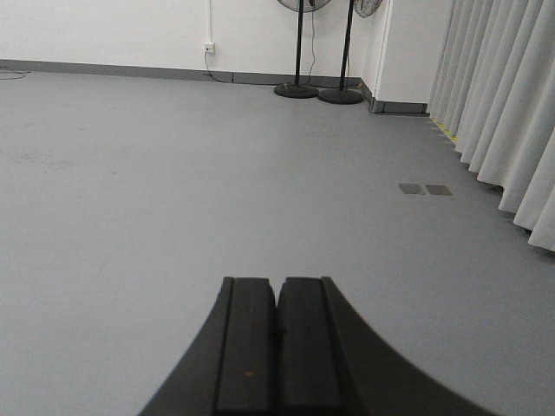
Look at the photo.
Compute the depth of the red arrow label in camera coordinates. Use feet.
Not visible
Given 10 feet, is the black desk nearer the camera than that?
Not visible
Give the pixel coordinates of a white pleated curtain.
(503, 113)
